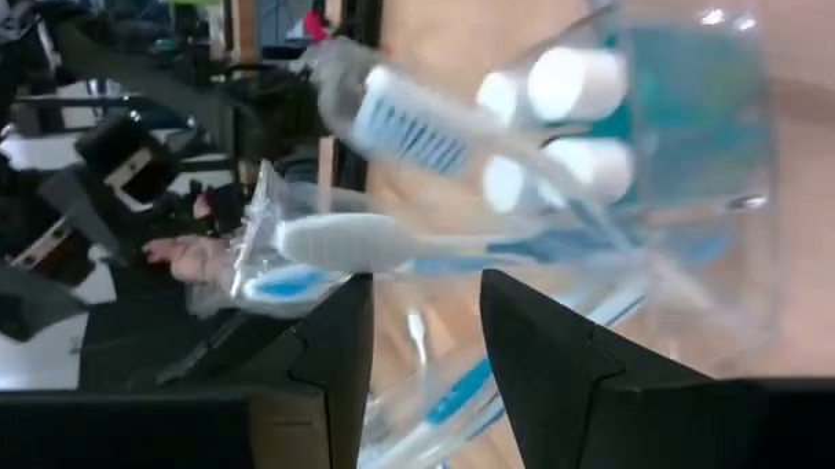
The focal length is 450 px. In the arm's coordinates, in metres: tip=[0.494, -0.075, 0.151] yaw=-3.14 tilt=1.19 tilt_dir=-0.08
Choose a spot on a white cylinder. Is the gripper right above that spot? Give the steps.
White cylinder: at (577, 85)
Where the gripper would land: (802, 226)
Gap right in the picture ≈ -0.019 m
Gap up in the picture ≈ 0.050 m
Picture right, in the arm's axes = (cos(yaw), sin(yaw)) = (cos(-3.14), sin(-3.14)) = (-1.000, -0.002)
Picture up, in the arm's axes = (-sin(yaw), cos(yaw)) = (0.002, -1.000)
Move = gap right * picture right + gap up * picture up = -0.019 * (-1.000, -0.002) + 0.050 * (0.002, -1.000) = (0.019, -0.050) m
Goal = tip + move = (0.494, -0.075) + (0.019, -0.050) = (0.513, -0.125) m
Length of the move = sqrt(0.019^2 + (-0.050)^2) = 0.053 m
Lined up (within 0.02 m)? 0.053 >= 0.02, so no
